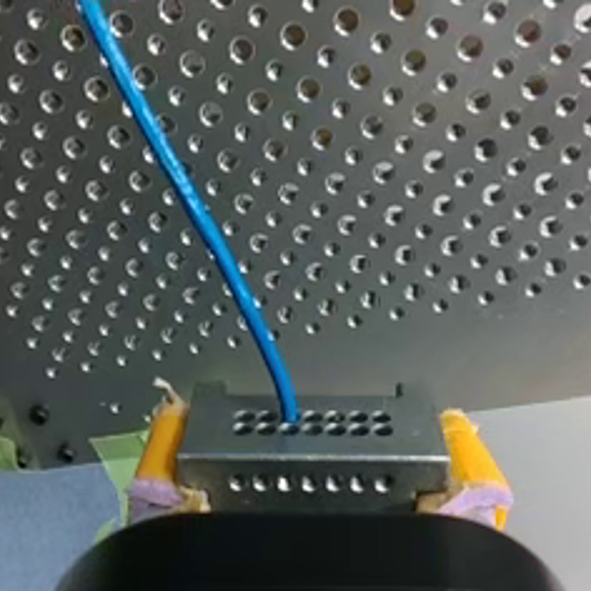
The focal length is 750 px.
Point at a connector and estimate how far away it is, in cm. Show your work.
Position in the image: (309, 474)
Edge pixels: (181, 447), (447, 450)
Size in the image = √((447 − 181)² + (450 − 447)²) = 266 px
Physical size ≈ 4.0 cm
Depth = focal length × physical size ÷ size in the image = 750 × 4.0 ÷ 266 = 11.3 cm
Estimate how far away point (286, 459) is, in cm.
11.1
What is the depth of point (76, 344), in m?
0.375
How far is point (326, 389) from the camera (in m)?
0.378
